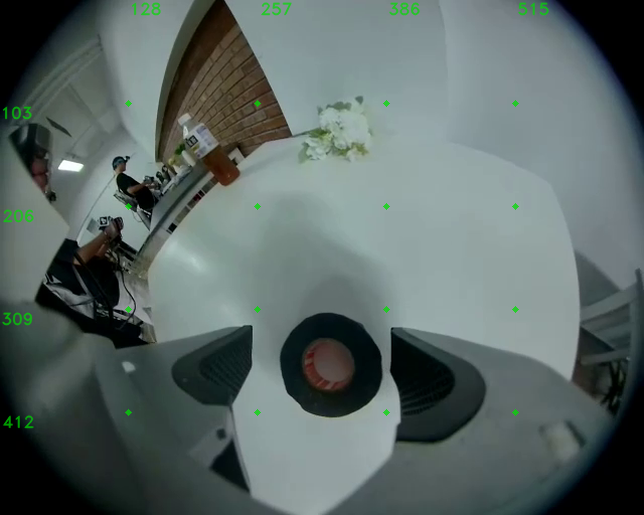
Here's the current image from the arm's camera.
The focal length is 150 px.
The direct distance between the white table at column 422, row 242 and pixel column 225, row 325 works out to 0.240 m.
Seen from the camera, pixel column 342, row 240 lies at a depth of 0.164 m.
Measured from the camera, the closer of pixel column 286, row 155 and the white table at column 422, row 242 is the white table at column 422, row 242.
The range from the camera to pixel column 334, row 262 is 0.154 m.
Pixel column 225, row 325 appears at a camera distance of 0.158 m.
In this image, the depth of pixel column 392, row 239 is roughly 0.145 m.
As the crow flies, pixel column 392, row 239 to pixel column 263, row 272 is 0.150 m.
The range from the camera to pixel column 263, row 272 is 0.177 m.
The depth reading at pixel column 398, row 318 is 0.110 m.
